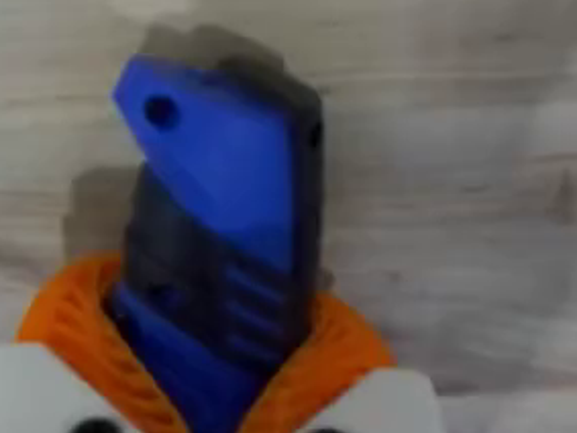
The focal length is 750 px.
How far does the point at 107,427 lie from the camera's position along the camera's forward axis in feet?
0.443

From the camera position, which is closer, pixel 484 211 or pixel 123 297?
pixel 123 297

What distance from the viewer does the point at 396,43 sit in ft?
0.602

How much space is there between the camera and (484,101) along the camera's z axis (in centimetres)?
19.3

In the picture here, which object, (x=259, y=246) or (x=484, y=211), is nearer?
(x=259, y=246)

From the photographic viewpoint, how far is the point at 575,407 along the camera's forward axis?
0.800ft

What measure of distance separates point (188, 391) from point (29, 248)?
2.47 inches

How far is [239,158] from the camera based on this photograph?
6.09 inches

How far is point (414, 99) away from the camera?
0.624 feet

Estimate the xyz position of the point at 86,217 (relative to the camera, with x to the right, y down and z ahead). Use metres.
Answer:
(-0.053, 0.000, 0.190)

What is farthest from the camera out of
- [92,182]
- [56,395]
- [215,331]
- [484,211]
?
[484,211]

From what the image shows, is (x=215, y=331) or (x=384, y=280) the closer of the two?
(x=215, y=331)

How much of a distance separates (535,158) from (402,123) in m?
0.037

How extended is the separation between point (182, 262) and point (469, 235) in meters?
0.088

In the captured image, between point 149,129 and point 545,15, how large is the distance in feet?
0.323

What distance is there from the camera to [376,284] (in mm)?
213

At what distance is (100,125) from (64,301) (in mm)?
45

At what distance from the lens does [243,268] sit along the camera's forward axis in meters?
0.158

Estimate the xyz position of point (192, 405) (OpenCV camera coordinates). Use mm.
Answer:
(-21, 42, 162)

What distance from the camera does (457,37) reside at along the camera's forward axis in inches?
7.29

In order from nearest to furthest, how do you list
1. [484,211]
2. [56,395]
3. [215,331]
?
[56,395] < [215,331] < [484,211]

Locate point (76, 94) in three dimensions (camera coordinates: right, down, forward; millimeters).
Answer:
(-51, -29, 176)

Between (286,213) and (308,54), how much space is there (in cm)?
4.4
